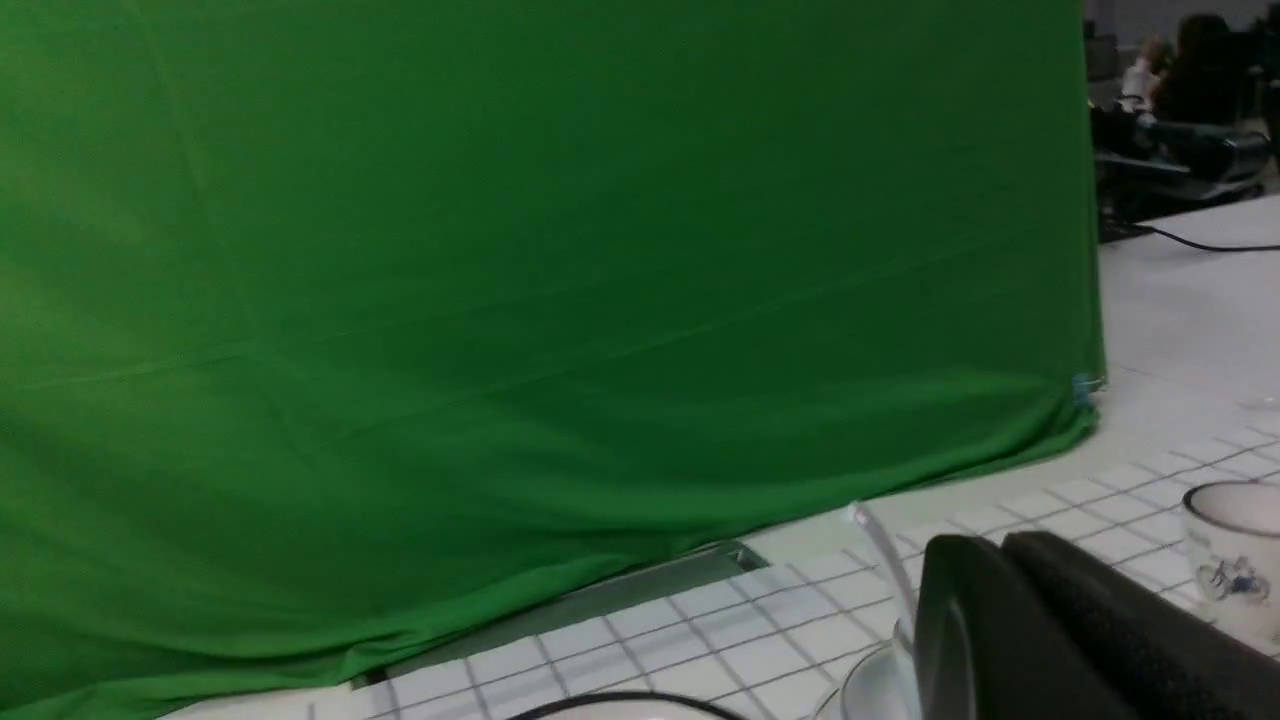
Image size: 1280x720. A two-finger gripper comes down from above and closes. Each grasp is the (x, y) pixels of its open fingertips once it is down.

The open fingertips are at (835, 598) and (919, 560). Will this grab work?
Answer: Yes

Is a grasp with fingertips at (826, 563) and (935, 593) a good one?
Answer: Yes

